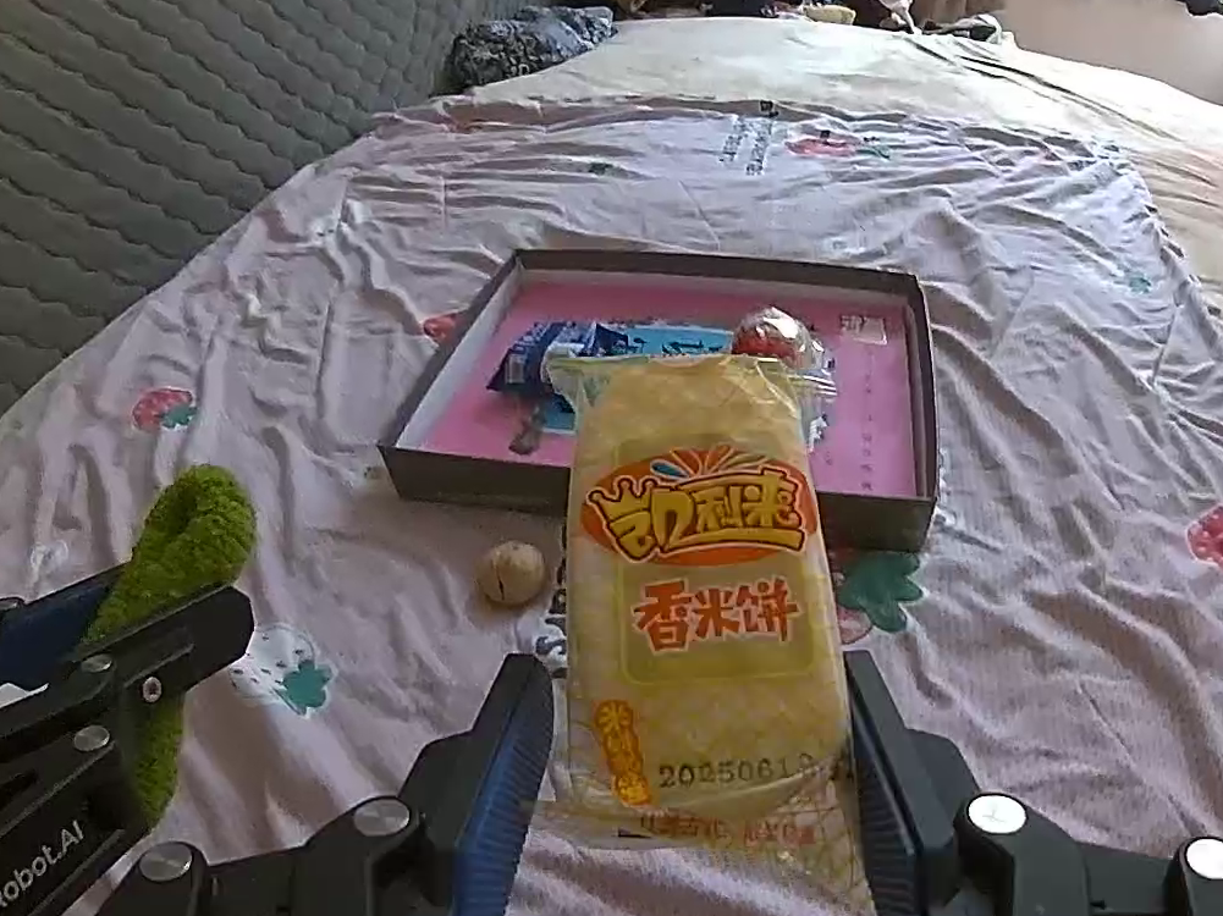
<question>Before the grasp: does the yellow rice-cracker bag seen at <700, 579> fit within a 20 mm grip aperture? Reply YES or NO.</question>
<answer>NO</answer>
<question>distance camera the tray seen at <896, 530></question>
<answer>~365 mm</answer>
